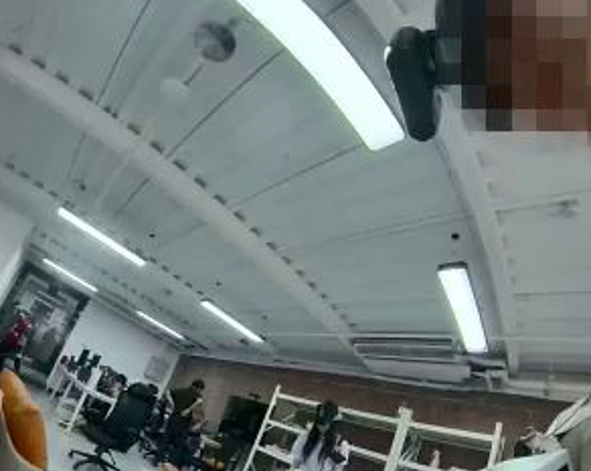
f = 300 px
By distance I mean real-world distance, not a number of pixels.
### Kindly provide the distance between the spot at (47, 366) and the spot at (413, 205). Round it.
Approximately 5.2 m

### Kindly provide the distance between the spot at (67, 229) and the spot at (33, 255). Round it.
Approximately 1.0 m

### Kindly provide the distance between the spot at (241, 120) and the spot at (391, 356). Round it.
Approximately 3.2 m

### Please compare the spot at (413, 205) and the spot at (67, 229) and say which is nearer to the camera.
The spot at (413, 205)

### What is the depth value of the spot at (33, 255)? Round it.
Approximately 4.0 m

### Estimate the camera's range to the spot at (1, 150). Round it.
Approximately 2.8 m

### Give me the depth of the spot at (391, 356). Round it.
Approximately 3.8 m

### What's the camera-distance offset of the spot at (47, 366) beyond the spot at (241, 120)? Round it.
Approximately 1.2 m

